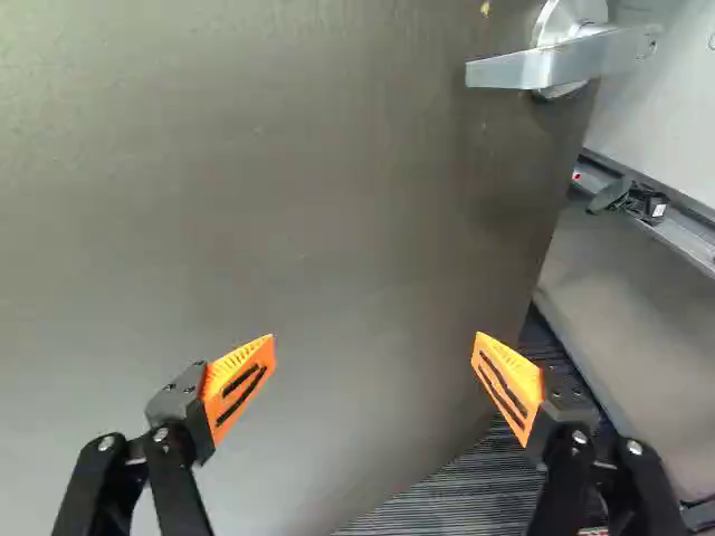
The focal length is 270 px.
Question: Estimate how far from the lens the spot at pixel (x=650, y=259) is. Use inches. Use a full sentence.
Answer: By my estimate, the spot at pixel (x=650, y=259) is 29.1 inches from the camera.

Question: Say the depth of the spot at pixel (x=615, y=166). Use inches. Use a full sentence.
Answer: The spot at pixel (x=615, y=166) has a depth from the camera of 27.6 inches.

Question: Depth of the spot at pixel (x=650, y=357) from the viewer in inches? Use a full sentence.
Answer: From the lens, the spot at pixel (x=650, y=357) is about 28.5 inches away.

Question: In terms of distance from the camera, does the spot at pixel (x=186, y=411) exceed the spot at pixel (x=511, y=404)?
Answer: no

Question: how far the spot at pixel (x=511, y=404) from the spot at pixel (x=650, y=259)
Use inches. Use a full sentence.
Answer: A string stretched from the spot at pixel (x=511, y=404) to the spot at pixel (x=650, y=259) would measure 37.8 inches.

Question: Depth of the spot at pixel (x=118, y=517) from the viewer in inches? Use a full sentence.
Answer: From the viewpoint of this photo, the spot at pixel (x=118, y=517) is 3.5 inches away.

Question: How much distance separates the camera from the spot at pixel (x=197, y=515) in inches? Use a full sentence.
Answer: The distance from the camera to the spot at pixel (x=197, y=515) is 3.1 inches.

